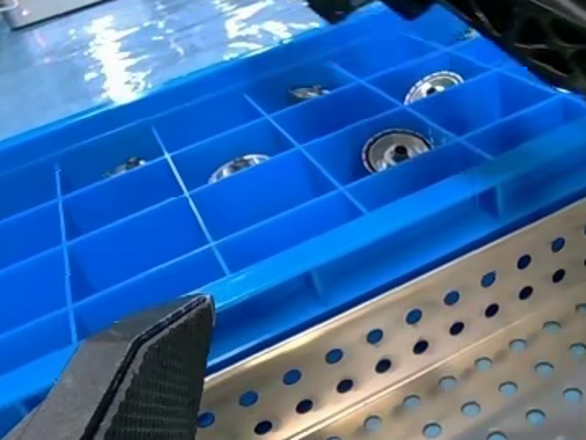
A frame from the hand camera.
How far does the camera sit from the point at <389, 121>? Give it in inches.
Around 13 inches
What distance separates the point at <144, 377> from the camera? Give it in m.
Around 0.08 meters
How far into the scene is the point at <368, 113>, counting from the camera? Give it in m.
Around 0.36 meters
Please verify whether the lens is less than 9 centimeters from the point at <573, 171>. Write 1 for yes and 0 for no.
0
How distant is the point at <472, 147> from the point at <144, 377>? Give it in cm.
Around 22 centimeters
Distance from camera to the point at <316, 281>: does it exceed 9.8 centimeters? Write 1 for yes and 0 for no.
1
